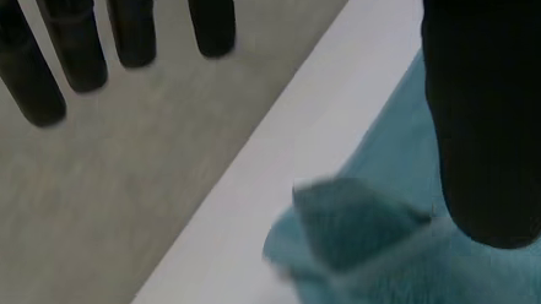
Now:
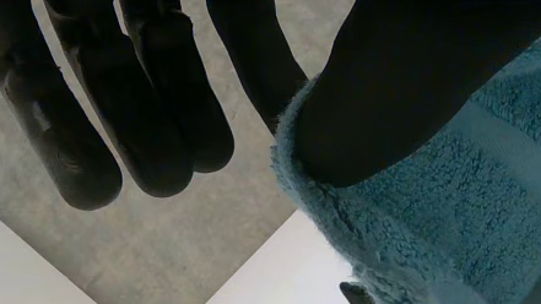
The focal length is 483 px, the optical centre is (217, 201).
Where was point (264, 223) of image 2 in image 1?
[125, 289]
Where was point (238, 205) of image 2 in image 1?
[97, 275]
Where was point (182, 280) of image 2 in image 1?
out of view
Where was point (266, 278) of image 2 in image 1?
out of view
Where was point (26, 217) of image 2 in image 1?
out of view
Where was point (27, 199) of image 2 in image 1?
out of view
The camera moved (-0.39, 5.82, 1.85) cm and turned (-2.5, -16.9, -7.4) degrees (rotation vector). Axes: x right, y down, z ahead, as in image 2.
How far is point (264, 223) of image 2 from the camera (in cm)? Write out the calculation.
Match in image 1: (125, 289)
Lens distortion: small
Without the rotation = (125, 289) rotated by (2.5, 16.9, 7.4) degrees = (260, 263)
Shift in y = 263 − 223 = 40 px
Pixels from centre = 263 − 201 = 62 px
Depth = (focal length × move down − pixels from centre × move ahead) ÷ shift = (483 × 5.82 − 62 × 1.85) ÷ 40 = (2811.06 − 114.7) ÷ 40 = 2696.36 ÷ 40 = 67.4 cm
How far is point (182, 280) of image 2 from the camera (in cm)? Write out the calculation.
Match in image 1: out of view, so can't triangulate
Depth ≈ 67.5 cm
